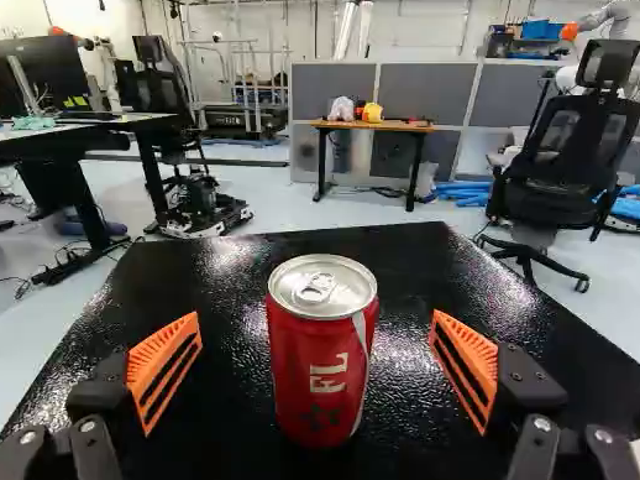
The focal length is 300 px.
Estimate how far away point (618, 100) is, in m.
1.142
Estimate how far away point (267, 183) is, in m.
3.355
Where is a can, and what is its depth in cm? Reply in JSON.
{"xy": [324, 375], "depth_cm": 14.7}
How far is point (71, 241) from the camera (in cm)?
210.4
